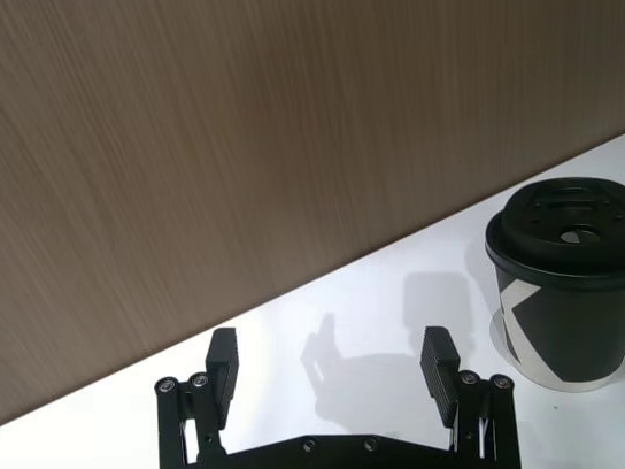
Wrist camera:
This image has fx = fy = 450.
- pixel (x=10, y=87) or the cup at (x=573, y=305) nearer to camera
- The cup at (x=573, y=305) is nearer.
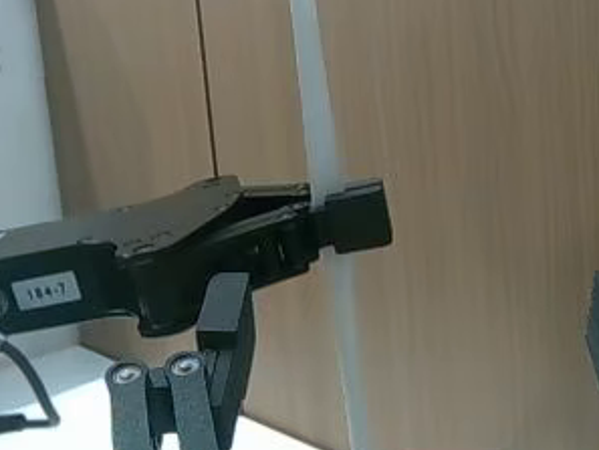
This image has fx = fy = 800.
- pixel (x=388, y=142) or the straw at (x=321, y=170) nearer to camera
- The straw at (x=321, y=170) is nearer.
